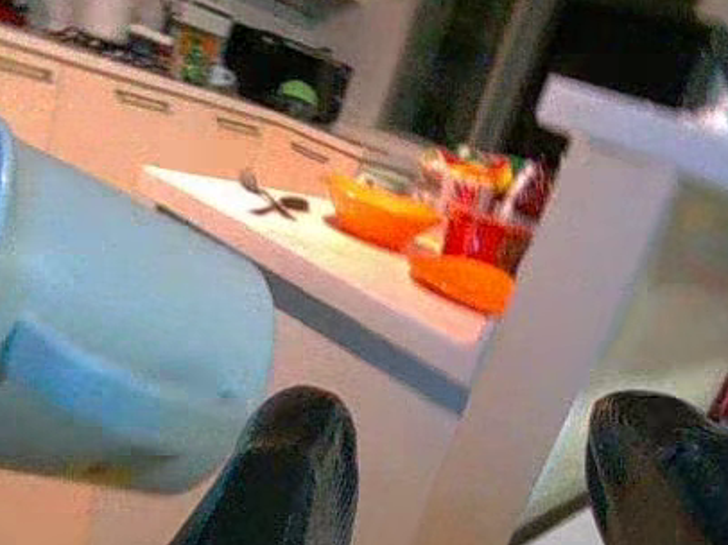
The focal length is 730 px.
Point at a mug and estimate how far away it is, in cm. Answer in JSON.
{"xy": [58, 325], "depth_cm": 17.0}
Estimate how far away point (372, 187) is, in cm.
101.7
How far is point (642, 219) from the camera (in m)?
0.530
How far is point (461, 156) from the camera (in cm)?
117.2
